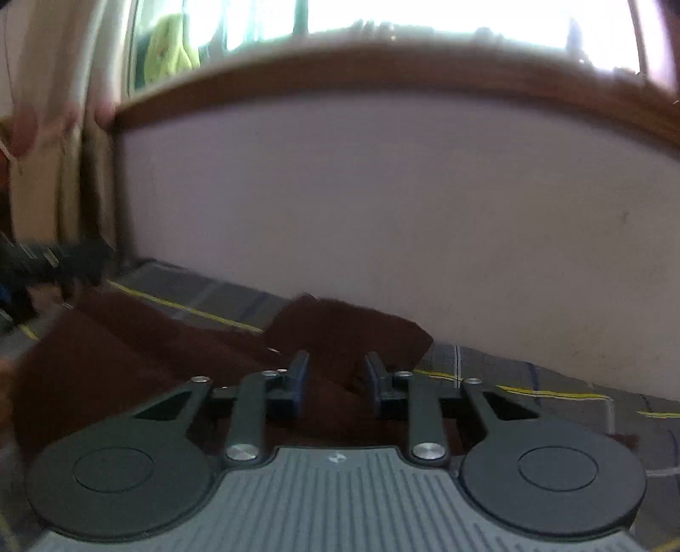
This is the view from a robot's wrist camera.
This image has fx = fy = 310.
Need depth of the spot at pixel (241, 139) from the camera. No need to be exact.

484 mm

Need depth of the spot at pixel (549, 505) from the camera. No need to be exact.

35 mm

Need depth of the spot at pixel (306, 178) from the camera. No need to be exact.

463 mm

